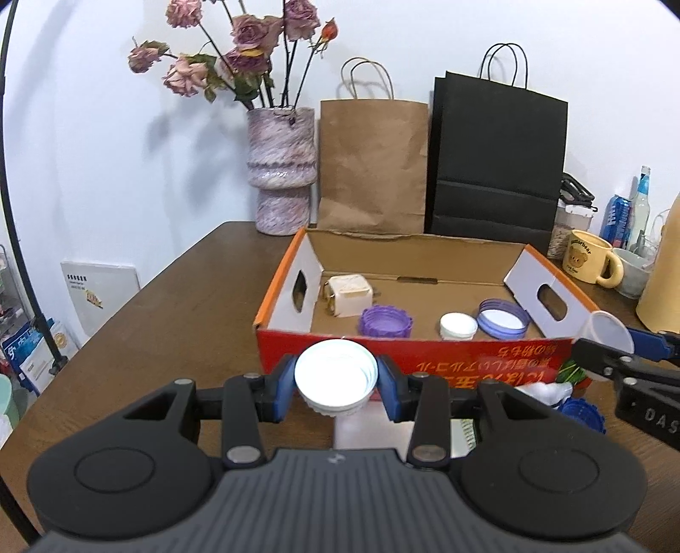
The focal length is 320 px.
As for point (315, 354) and point (152, 155), the farther away is point (152, 155).
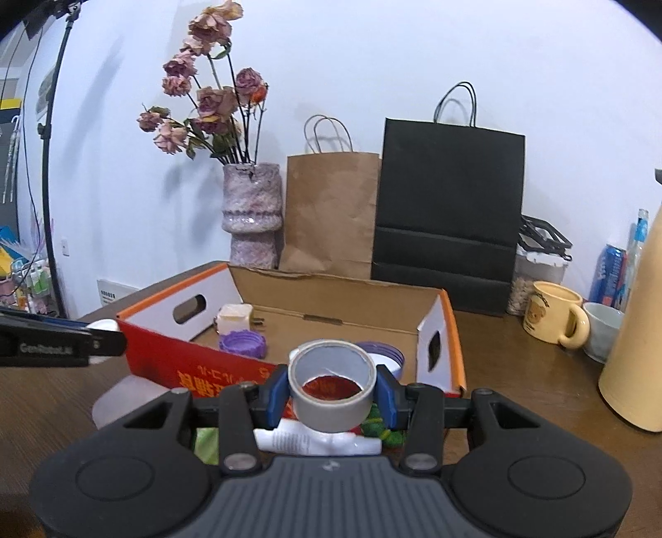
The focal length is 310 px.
As for point (182, 188) and point (494, 146), the farther away is point (182, 188).
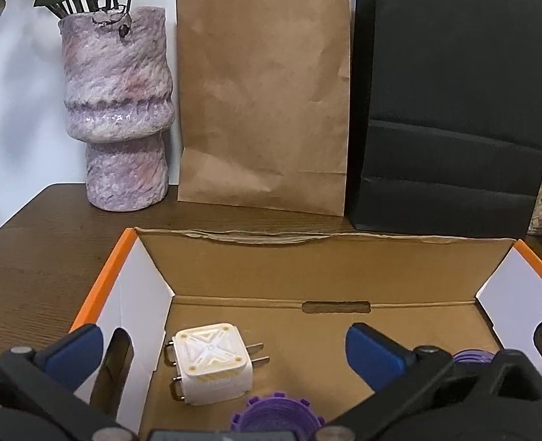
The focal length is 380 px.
As for point (114, 277) and point (62, 173), the farther away is point (62, 173).
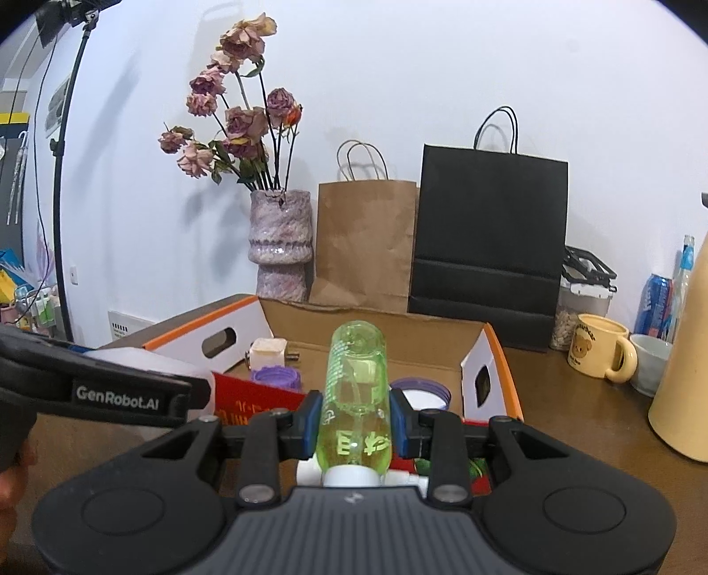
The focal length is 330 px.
As for point (229, 210) and point (163, 419), the farther away is point (229, 210).
